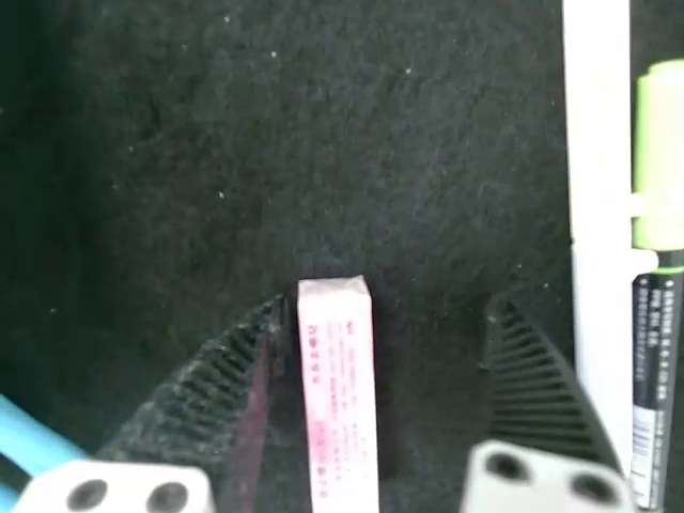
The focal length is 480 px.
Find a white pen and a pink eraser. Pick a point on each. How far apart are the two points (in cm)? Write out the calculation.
White pen: pixel (596, 138), depth ~ 11.0 cm
Pink eraser: pixel (337, 395), depth ~ 11.5 cm
Difference across the image ~ 8.4 cm
Depth difference = 11.5 - 11.0 = 0.5 cm
Distance = sqrt(difference across the image**2 + depth difference**2) = sqrt(8.4**2 + 0.5**2) = 8.4 cm
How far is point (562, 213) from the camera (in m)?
0.117
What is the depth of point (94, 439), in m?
0.128
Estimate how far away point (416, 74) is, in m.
0.111
